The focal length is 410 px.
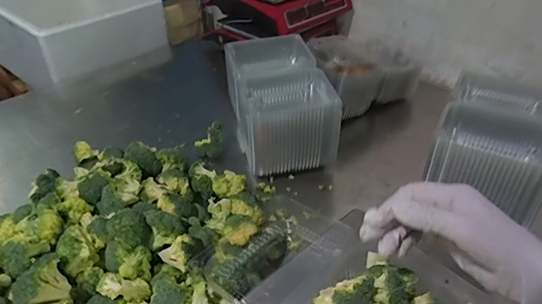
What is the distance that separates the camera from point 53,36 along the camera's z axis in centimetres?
114.0

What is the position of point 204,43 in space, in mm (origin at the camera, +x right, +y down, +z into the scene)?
(-230, -375, 1414)

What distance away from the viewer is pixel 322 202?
0.774 meters

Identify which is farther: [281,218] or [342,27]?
[342,27]

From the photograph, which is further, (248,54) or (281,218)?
(248,54)

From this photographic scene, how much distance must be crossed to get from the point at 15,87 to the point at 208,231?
1.417 m

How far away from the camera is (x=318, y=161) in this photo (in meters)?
0.827

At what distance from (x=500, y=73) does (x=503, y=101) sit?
0.283 metres

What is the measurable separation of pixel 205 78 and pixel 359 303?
0.914m

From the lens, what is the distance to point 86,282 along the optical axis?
1.854 ft

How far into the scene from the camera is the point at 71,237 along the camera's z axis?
574 mm

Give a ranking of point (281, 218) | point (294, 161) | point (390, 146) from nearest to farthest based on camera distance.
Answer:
point (281, 218) → point (294, 161) → point (390, 146)

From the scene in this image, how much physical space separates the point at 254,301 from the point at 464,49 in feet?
2.911

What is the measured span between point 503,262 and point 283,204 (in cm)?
46.9

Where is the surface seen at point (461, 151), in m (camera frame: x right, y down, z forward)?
(0.283, -0.001, 0.610)

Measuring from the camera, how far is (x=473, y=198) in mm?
345

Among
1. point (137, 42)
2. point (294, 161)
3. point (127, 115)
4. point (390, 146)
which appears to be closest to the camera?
point (294, 161)

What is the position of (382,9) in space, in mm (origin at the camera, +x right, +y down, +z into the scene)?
(337, -428, 1237)

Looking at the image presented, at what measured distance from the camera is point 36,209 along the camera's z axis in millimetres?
595

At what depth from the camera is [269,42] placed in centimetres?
93.4

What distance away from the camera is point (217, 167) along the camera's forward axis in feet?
2.859

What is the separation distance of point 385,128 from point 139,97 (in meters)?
0.633
